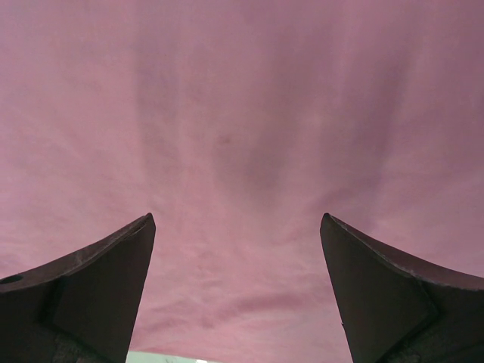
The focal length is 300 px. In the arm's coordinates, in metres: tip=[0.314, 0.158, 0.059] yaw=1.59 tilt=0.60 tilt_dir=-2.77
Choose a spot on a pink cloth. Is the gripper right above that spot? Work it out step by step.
Pink cloth: at (236, 119)
Going straight down, the gripper lands at: (254, 191)
Error right in the image ~ -0.011 m
Error up in the image ~ 0.046 m
Image right, in the arm's axes = (cos(yaw), sin(yaw)) = (cos(1.59), sin(1.59)) = (-0.019, 1.000)
Image up, in the arm's axes = (-sin(yaw), cos(yaw)) = (-1.000, -0.019)
Move = error right * image right + error up * image up = -0.011 * (-0.019, 1.000) + 0.046 * (-1.000, -0.019) = (-0.046, -0.012) m
Target = tip + move = (0.314, 0.158) + (-0.046, -0.012) = (0.268, 0.146) m
Length of the move = sqrt((-0.046)**2 + (-0.012)**2) = 0.048 m
Lined up (within 0.02 m)? 0.048 >= 0.02, so no
